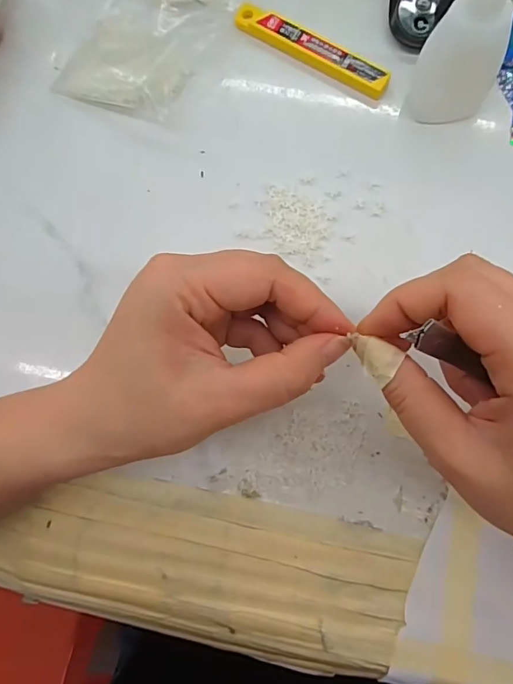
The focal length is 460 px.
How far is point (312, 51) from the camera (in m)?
0.273
